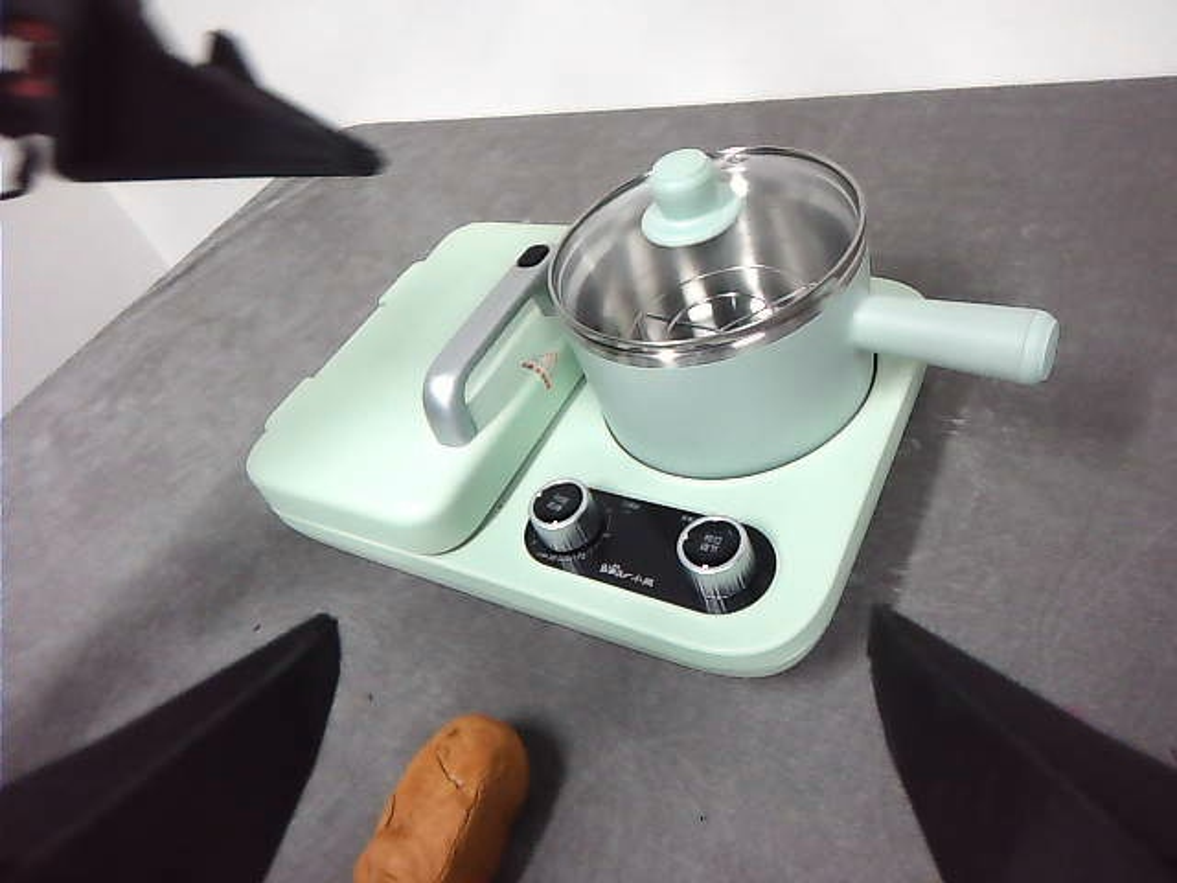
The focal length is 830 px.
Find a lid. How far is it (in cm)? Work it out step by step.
Pixel: (721, 249)
Endpoints: (551, 262), (866, 250)
Apparent span = sqrt((866 - 551)**2 + (262 - 250)**2) = 315 px
Real span ~ 15.7 cm
Distance from the camera = focal length * real span / apparent span = 830 * 15.7 / 315 = 41.4 cm
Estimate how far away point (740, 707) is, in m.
0.394
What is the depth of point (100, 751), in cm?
8.4
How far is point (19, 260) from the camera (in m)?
1.294
